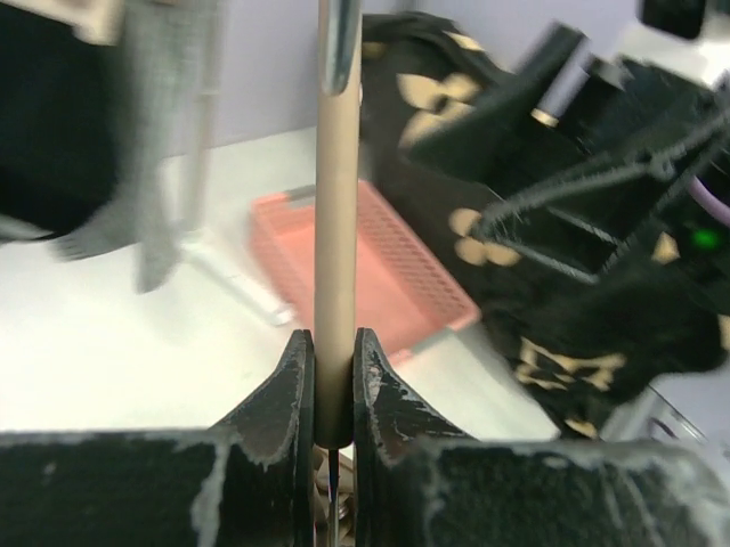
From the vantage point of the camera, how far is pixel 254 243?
27.33 inches

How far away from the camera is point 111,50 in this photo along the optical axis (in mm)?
238

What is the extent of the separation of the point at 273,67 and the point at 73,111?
60.8 centimetres

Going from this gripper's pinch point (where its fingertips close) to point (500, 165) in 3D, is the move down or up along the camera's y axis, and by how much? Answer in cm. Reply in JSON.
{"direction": "up", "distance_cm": 8.5}

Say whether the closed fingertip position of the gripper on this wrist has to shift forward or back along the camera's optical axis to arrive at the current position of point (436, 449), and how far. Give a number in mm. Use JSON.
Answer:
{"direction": "back", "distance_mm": 114}

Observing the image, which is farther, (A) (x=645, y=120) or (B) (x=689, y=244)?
(B) (x=689, y=244)

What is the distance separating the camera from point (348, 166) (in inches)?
4.45

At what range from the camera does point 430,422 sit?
8.1cm

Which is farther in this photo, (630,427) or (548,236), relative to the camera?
(630,427)

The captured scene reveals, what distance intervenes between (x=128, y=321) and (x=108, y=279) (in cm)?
6.8

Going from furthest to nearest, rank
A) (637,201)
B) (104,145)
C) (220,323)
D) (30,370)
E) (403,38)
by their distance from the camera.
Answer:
(403,38)
(220,323)
(30,370)
(104,145)
(637,201)

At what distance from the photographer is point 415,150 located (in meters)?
0.27

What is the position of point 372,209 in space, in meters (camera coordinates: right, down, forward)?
(0.011, -0.102, 0.785)

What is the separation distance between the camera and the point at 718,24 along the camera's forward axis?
24.3 cm

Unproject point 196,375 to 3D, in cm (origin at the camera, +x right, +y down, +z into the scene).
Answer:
(-19.8, 12.0, 57.1)

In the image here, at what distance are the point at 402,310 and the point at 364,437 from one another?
684 millimetres

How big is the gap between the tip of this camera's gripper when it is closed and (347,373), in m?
0.04

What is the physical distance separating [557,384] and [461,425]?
15.0 centimetres

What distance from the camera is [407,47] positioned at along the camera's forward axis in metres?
0.74

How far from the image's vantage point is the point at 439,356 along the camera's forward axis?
72.6cm

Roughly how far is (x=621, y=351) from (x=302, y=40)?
672 mm

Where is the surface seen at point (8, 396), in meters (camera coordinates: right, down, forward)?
(-0.362, 0.125, 0.480)

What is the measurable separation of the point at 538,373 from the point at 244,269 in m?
0.44

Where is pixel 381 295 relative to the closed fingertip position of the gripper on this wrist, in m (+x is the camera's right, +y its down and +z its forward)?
(0.033, 0.015, 0.609)

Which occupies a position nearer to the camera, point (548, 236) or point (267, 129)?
point (548, 236)

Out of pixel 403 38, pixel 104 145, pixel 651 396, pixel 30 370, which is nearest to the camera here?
pixel 104 145

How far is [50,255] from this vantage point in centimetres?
59.9
